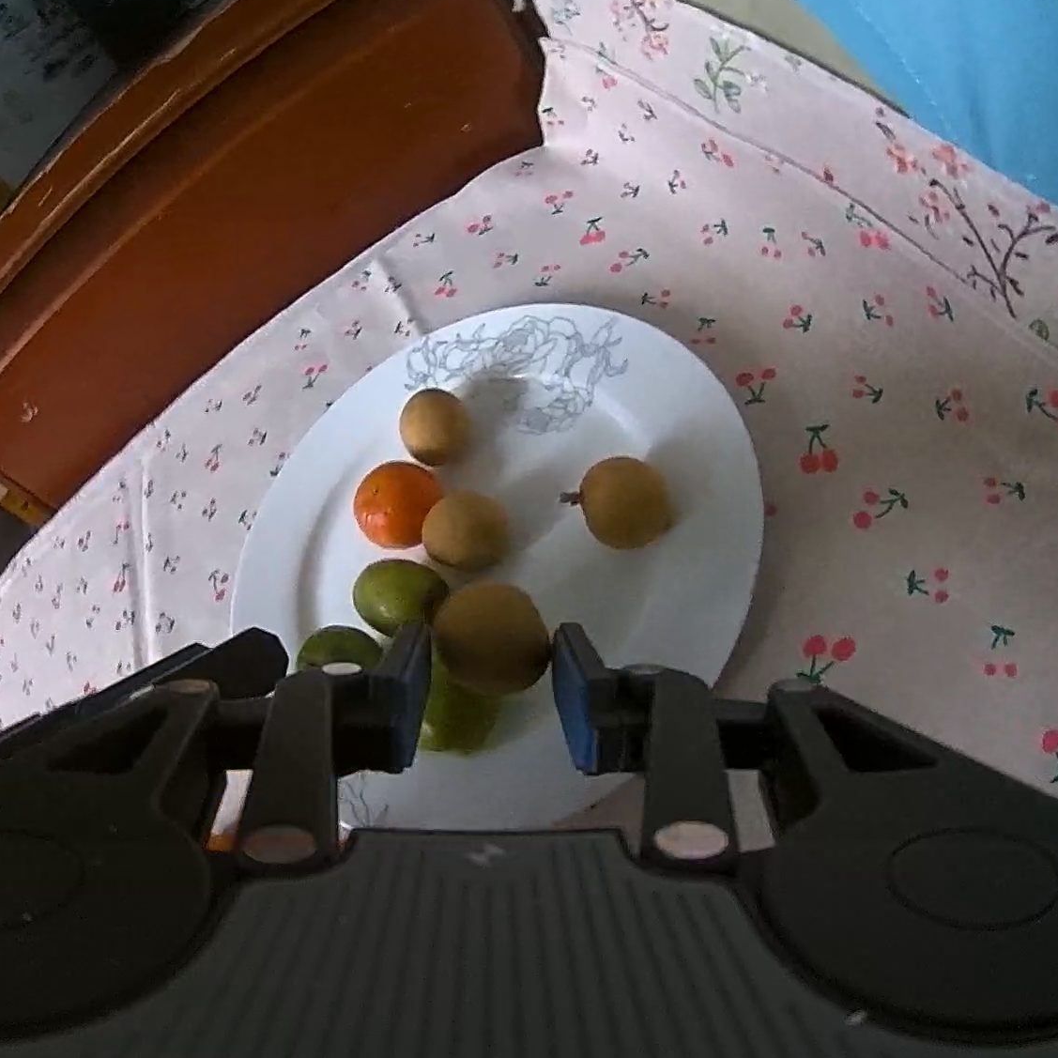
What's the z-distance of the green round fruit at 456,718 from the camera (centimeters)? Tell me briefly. About 18.6cm.
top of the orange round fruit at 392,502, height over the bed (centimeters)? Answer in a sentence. It reaches 2.7cm.
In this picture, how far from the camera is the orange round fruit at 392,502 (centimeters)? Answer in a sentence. That's 23.8cm.
